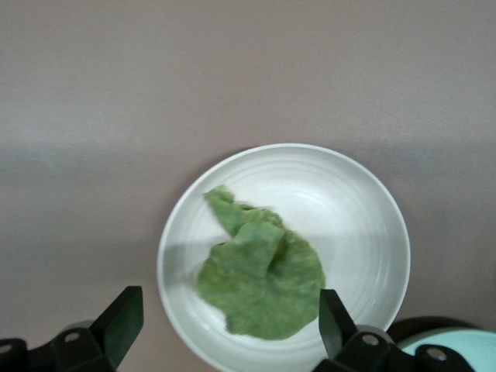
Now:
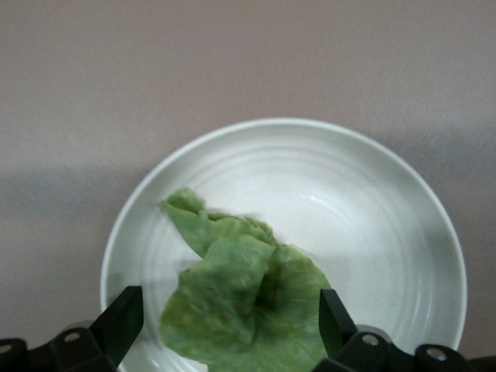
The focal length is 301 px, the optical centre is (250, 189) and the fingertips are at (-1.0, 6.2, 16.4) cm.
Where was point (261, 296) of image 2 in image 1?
[271, 265]
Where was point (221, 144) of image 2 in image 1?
[252, 156]
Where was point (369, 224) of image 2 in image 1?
[350, 219]
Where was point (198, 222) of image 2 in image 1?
[231, 210]
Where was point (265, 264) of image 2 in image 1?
[277, 243]
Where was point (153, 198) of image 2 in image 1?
[199, 190]
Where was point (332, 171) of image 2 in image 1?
[328, 181]
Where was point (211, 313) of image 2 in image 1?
[235, 276]
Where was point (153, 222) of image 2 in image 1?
[197, 207]
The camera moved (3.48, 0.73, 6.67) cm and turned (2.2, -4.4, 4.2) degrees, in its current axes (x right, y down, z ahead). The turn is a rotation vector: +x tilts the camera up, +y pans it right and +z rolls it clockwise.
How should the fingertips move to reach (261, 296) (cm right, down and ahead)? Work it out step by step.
Match in image 1: (271, 265)
Lens distortion: small
Corrected for the turn = (271, 265) rotated by (-2.2, 4.4, -4.2) degrees = (301, 276)
Parallax in x = 301 - 261 = 40 px
Pixels from centre = 301 - 250 = 51 px
Depth = (focal length × move right - pixels from centre × move ahead) / parallax = (301 × 3.48 - 51 × 6.67) / 40 = (1047.48 - 340.17) / 40 = 707.31 / 40 = 17.7 cm
Right of the camera = (x - centre x) × depth / focal length = (261 - 250) × 17.7 / 301 = 0.6 cm
Down from the camera = (y - centre y) × depth / focal length = (296 - 189) × 17.7 / 301 = 6.3 cm
From the fingertips = (right, down, depth) - fingertips = (0.6, 6.3, 17.7) - (-1.0, 6.2, 16.4) = (1.6, 0.1, 1.3) cm
Between the fingers? maybe
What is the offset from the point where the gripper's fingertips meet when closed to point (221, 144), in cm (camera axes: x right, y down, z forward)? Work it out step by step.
Match in image 1: (252, 156)
Lens distortion: small
Corrected for the turn = (252, 156) rotated by (-2.2, 4.4, -4.2) degrees = (273, 167)
Parallax in x = 273 - 221 = 52 px
Pixels from centre = 273 - 250 = 23 px
Depth = (focal length × move right - pixels from centre × move ahead) / parallax = (301 × 3.48 - 23 × 6.67) / 52 = (1047.48 - 153.41) / 52 = 894.07 / 52 = 17.2 cm
Right of the camera = (x - centre x) × depth / focal length = (221 - 250) × 17.2 / 301 = -1.7 cm
Down from the camera = (y - centre y) × depth / focal length = (144 - 189) × 17.2 / 301 = -2.6 cm
From the fingertips = (right, down, depth) - fingertips = (-1.7, -2.6, 17.2) - (-1.0, 6.2, 16.4) = (-0.7, -8.8, 0.8) cm
Between the fingers? no
